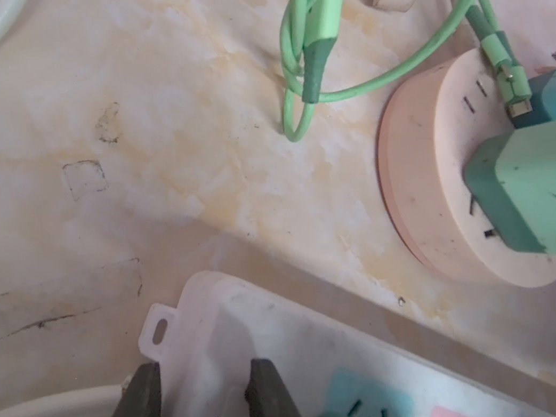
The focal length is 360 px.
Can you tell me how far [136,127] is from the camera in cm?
11.9

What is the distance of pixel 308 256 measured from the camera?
0.154m

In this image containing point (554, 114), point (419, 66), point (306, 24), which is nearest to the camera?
point (306, 24)

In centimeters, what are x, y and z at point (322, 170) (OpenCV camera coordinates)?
(1.7, -1.6, 16.2)

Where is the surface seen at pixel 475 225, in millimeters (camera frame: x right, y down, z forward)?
(75, 5, 162)

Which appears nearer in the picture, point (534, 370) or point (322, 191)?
point (322, 191)

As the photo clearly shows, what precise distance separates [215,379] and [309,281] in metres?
0.068

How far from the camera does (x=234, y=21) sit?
145mm

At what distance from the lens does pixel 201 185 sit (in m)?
0.131

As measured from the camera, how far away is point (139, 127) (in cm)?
11.9

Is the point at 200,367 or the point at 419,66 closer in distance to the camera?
the point at 200,367

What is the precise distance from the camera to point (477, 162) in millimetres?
158

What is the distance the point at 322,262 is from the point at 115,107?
0.329 ft

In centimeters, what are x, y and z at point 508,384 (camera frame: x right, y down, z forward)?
(10.8, 7.9, 20.9)

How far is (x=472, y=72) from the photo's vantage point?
0.568 ft

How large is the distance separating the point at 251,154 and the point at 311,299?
60 millimetres

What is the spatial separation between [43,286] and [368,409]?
10.6cm

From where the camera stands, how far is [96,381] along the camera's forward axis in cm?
10.6

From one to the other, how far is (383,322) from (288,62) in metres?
0.112

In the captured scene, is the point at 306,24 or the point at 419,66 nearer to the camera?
the point at 306,24

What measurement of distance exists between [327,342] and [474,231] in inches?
3.25

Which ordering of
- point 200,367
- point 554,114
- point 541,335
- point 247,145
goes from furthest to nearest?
point 541,335, point 554,114, point 247,145, point 200,367

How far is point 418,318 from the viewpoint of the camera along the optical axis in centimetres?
18.3
